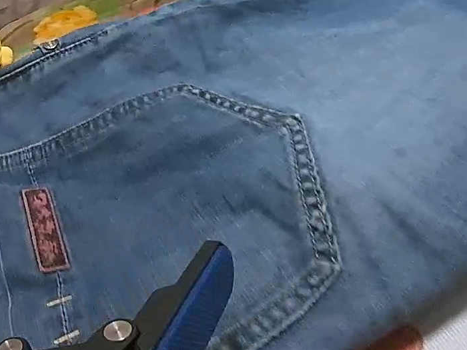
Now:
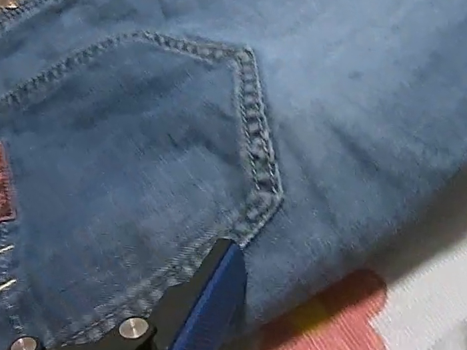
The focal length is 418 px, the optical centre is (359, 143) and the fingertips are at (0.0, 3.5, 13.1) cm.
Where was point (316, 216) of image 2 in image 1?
[370, 284]
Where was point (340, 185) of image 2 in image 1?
[391, 256]
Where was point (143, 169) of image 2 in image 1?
[200, 229]
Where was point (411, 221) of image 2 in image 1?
[449, 287]
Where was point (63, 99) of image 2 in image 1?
[109, 150]
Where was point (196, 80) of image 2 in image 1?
[246, 143]
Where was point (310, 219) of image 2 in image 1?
[365, 287]
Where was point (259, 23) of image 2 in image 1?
[301, 84]
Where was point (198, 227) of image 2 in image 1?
[263, 290]
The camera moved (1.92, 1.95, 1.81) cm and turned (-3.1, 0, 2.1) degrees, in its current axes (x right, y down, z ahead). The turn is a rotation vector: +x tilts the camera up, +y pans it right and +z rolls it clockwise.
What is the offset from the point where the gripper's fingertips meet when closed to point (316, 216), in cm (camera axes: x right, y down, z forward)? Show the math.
Match in image 1: (370, 284)
Lens distortion: small
With the camera's turn undone = (370, 284) rotated by (3.1, 0, -2.1) degrees = (374, 259)
Parallax in x = 374 - 316 = 58 px
Pixels from centre = 374 - 359 = 15 px
Depth = (focal length * move right - pixels from centre * move ahead) / parallax = (418 * 1.92 - 15 * 1.81) / 58 = (802.56 - 27.15) / 58 = 775.41 / 58 = 13.4 cm
Right of the camera = (x - centre x) * depth / focal length = (316 - 359) * 13.4 / 418 = -1.4 cm
Down from the camera = (y - centre y) * depth / focal length = (216 - 143) * 13.4 / 418 = 2.3 cm
From the fingertips = (right, down, depth) - fingertips = (-1.4, 2.3, 13.4) - (0.0, 3.5, 13.1) = (-1.4, -1.2, 0.3) cm
Would the fingertips close on that exact spot? maybe
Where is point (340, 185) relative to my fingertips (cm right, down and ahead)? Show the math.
Match in image 1: (391, 256)
Lens distortion: small
With the camera's turn undone = (391, 256) rotated by (3.1, 0, -2.1) degrees = (394, 231)
Parallax in x = 394 - 340 = 54 px
Pixels from centre = 394 - 359 = 35 px
Depth = (focal length * move right - pixels from centre * move ahead) / parallax = (418 * 1.92 - 35 * 1.81) / 54 = (802.56 - 63.35) / 54 = 739.21 / 54 = 13.7 cm
Right of the camera = (x - centre x) * depth / focal length = (340 - 359) * 13.7 / 418 = -0.6 cm
Down from the camera = (y - centre y) * depth / focal length = (185 - 143) * 13.7 / 418 = 1.4 cm
From the fingertips = (right, down, depth) - fingertips = (-0.6, 1.4, 13.7) - (0.0, 3.5, 13.1) = (-0.6, -2.1, 0.6) cm
Would the fingertips close on that exact spot? no
